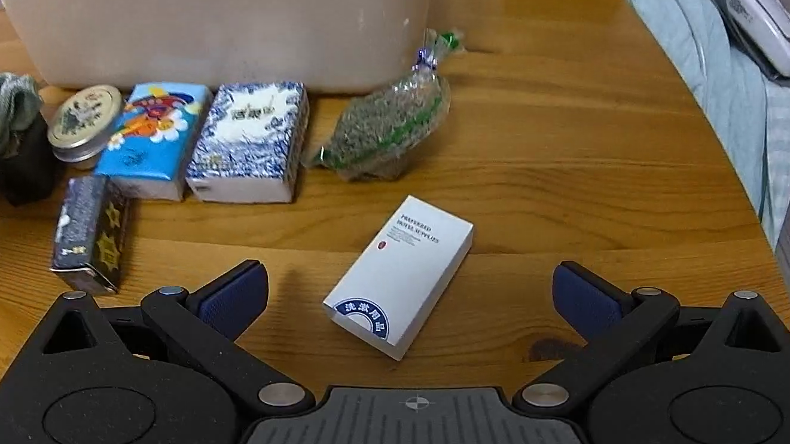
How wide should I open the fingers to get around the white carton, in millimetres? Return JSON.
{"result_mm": 34}
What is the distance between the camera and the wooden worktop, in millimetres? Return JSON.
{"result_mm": 248}
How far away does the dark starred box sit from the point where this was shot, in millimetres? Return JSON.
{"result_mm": 151}
